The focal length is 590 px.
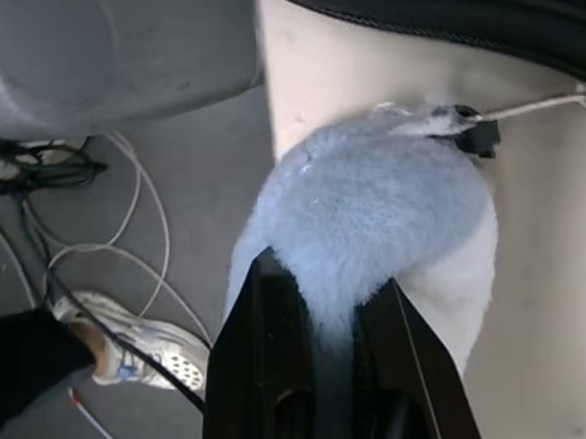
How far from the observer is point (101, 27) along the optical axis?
239mm

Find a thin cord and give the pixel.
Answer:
(546, 101)

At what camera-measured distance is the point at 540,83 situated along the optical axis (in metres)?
0.16

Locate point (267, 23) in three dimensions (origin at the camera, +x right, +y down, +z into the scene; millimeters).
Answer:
(-7, -55, 167)

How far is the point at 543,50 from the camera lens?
5.80 inches

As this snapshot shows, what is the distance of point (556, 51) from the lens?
146mm

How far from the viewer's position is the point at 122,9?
244 millimetres

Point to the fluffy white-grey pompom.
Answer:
(381, 198)

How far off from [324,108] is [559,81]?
0.07 meters

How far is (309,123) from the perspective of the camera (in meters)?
0.17

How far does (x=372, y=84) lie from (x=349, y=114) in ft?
0.04

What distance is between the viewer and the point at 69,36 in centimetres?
23.1

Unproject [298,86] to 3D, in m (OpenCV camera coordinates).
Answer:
(0.002, -0.039, 0.171)

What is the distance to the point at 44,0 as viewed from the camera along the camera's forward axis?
0.725 feet
